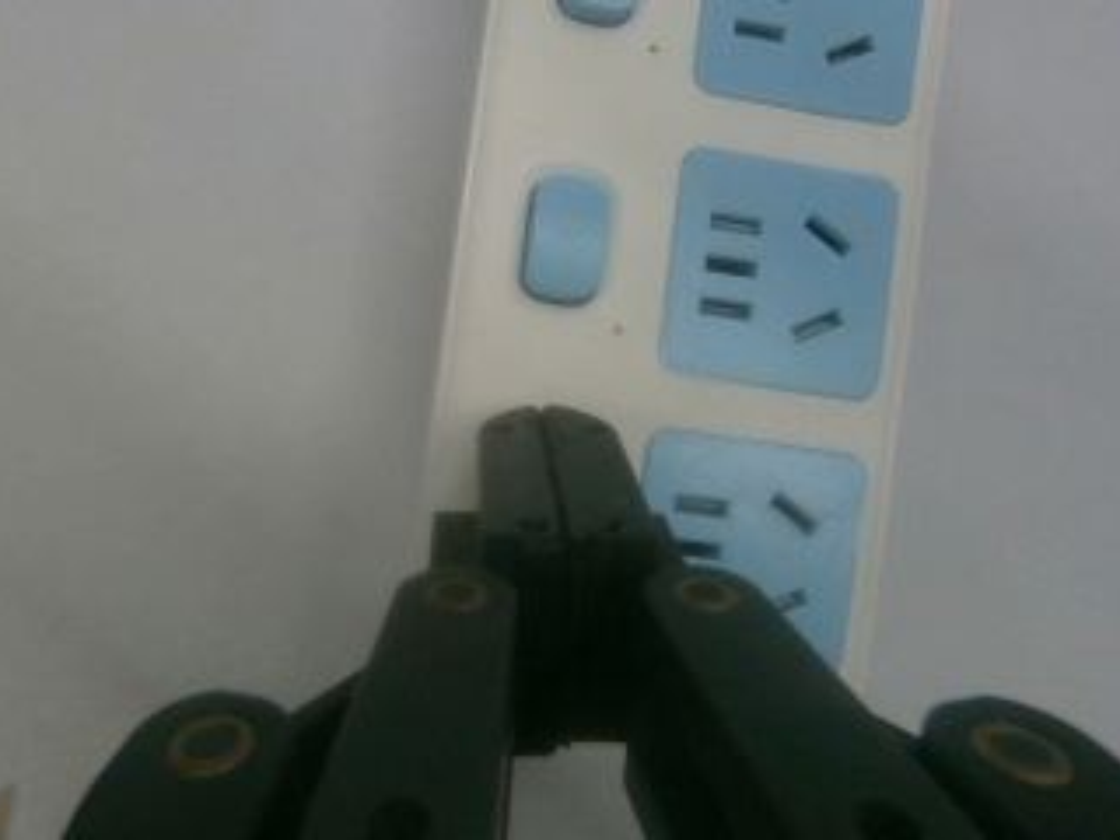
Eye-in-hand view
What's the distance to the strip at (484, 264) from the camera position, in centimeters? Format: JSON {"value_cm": 11.0}
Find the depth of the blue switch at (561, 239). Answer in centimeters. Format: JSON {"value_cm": 10.9}
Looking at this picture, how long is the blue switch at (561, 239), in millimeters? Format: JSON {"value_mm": 19}
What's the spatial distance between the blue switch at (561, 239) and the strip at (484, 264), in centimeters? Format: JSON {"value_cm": 1.2}
